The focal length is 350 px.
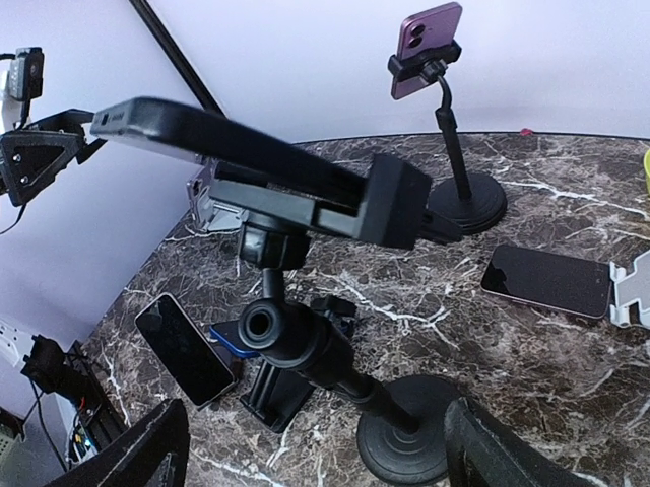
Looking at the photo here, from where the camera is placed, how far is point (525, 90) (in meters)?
0.460

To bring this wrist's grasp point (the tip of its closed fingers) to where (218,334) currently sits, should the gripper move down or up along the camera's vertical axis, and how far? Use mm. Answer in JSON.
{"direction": "down", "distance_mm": 35}

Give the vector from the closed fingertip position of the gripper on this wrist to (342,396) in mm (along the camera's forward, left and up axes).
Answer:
(88, -15, -32)

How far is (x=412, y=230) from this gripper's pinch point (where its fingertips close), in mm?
62

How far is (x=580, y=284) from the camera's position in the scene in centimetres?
28.8

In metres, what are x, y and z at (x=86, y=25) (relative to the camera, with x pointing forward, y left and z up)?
(0.621, 0.572, 0.548)

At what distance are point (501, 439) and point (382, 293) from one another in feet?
1.178

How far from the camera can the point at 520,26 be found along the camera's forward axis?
1.266 feet

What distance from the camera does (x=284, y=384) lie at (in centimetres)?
38.4

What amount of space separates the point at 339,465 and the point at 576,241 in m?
0.359

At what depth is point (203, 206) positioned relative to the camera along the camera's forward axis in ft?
2.260

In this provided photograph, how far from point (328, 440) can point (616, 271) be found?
0.350m

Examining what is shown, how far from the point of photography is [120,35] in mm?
695

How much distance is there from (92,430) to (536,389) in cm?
66.5

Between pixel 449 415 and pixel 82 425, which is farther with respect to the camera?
pixel 82 425

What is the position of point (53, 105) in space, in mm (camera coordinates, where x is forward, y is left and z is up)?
(609, 612, 326)

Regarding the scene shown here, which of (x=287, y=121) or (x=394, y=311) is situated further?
(x=287, y=121)

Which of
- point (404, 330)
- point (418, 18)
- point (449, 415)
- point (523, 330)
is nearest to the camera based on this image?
point (449, 415)

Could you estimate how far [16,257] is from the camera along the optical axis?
58.9 cm

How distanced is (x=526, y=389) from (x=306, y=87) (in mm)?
696

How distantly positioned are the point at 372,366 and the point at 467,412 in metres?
0.292

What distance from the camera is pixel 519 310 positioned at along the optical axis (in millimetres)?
318

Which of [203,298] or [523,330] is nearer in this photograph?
[523,330]

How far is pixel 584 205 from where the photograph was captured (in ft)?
1.153

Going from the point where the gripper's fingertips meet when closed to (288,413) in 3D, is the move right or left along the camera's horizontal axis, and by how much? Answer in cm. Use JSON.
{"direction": "left", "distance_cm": 3.0}

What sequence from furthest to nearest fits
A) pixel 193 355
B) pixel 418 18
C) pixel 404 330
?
1. pixel 193 355
2. pixel 404 330
3. pixel 418 18

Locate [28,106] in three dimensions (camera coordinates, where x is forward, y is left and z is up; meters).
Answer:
(0.248, 0.288, 0.139)
